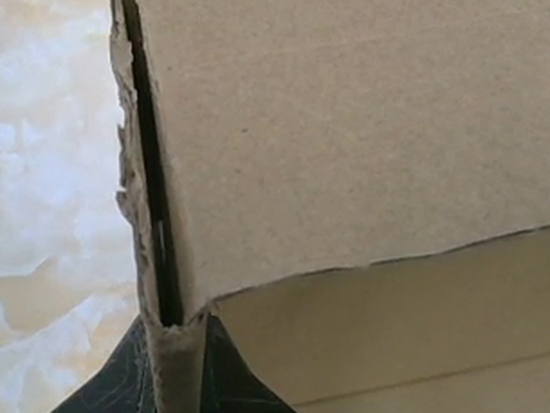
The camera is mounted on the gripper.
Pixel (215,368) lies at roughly eleven centimetres from the camera.
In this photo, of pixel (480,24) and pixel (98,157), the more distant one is pixel (98,157).
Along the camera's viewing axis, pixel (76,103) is thirty-one centimetres out.
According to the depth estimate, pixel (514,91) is eleven centimetres from the camera.
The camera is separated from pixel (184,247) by nine centimetres.
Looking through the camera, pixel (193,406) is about ten centimetres away.
